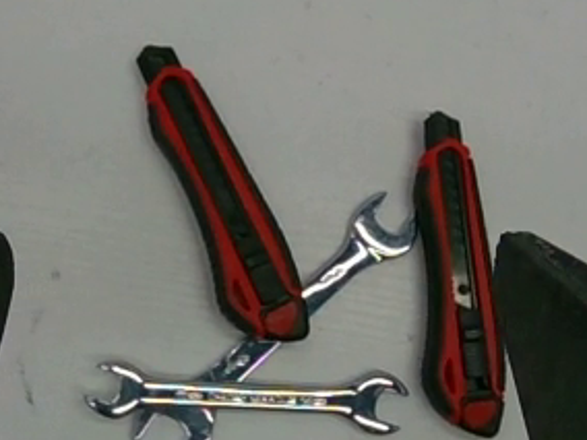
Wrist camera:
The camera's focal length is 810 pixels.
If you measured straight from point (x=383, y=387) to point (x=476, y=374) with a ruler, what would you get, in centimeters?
Looks like 4.4 cm.
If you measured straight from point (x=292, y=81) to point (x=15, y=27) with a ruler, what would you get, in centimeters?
Looks like 14.1 cm.
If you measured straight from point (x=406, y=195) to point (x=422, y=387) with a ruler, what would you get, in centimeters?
Looks like 9.6 cm.
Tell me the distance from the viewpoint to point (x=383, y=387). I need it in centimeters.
It's about 39.1 cm away.
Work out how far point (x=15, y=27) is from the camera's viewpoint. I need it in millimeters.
I'd say 392 mm.
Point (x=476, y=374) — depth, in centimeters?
It's about 38.6 cm away.
